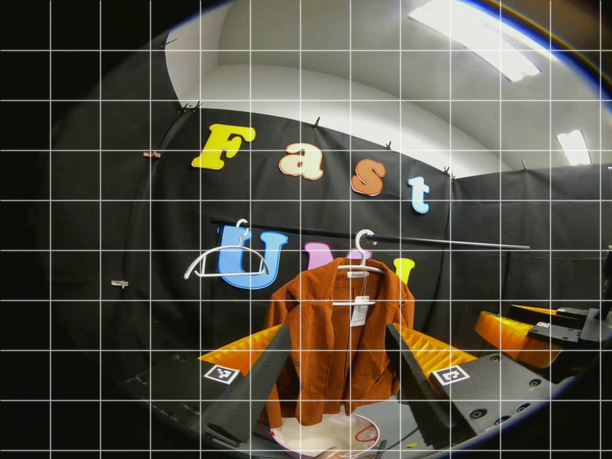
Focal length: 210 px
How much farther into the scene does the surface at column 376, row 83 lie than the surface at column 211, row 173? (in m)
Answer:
0.740
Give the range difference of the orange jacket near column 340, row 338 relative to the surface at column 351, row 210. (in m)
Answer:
-0.602
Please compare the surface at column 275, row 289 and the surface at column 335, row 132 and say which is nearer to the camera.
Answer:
surface at column 275, row 289
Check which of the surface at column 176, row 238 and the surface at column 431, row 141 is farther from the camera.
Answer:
surface at column 431, row 141
